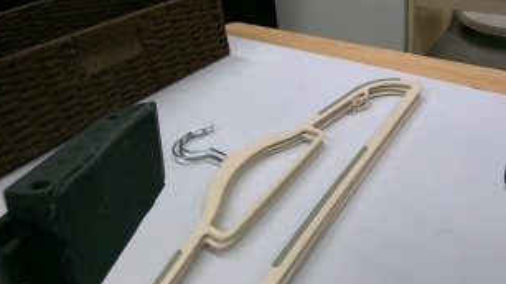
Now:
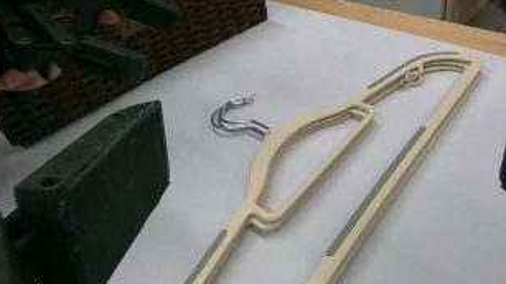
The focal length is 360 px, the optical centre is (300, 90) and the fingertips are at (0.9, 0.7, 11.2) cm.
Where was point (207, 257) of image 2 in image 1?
[162, 276]
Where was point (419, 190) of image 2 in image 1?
[360, 204]
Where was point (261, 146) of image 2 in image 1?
[218, 171]
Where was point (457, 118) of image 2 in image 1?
[398, 137]
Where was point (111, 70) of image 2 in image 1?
[75, 106]
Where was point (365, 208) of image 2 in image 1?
[309, 222]
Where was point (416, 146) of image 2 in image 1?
[358, 164]
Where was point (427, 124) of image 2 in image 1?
[370, 144]
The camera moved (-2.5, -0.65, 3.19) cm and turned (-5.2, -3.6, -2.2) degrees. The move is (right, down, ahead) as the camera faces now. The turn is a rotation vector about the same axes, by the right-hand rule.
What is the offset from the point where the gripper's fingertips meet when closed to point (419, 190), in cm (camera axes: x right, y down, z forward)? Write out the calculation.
Same point in image 1: (360, 204)
Lens distortion: small
Corrected for the turn = (360, 204) rotated by (5.2, 3.6, 2.2) degrees = (378, 173)
Shift in x = 378 - 419 = -41 px
Pixels from centre = 378 - 300 = 78 px
Depth = (focal length * move right - pixels from centre * move ahead) / shift = (360 * (-2.5) - 78 * 3.19) / (-41) = (-900 - 248.82) / (-41) = -1148.82 / (-41) = 28.0 cm
Right of the camera = (x - centre x) * depth / focal length = (419 - 300) * 28.0 / 360 = 9.3 cm
Down from the camera = (y - centre y) * depth / focal length = (190 - 90) * 28.0 / 360 = 7.8 cm
Offset = (right, down, depth) - fingertips = (9.3, 7.8, 28.0) - (0.9, 0.7, 11.2) = (8.4, 7.1, 16.8) cm
Would closing now pinch that exact spot? no
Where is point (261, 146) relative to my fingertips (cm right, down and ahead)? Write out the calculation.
Same point in image 1: (218, 171)
Lens distortion: small
Corrected for the turn = (218, 171) rotated by (5.2, 3.6, 2.2) degrees = (240, 134)
Shift in x = 240 - 261 = -21 px
Pixels from centre = 240 - 300 = -60 px
Depth = (focal length * move right - pixels from centre * move ahead) / shift = (360 * (-2.5) - (-60) * 3.19) / (-21) = (-900 - (-191.4)) / (-21) = -708.6 / (-21) = 33.7 cm
Right of the camera = (x - centre x) * depth / focal length = (261 - 300) * 33.7 / 360 = -3.7 cm
Down from the camera = (y - centre y) * depth / focal length = (146 - 90) * 33.7 / 360 = 5.2 cm
Offset = (right, down, depth) - fingertips = (-3.7, 5.2, 33.7) - (0.9, 0.7, 11.2) = (-4.6, 4.5, 22.5) cm
Would closing now pinch that exact spot? no
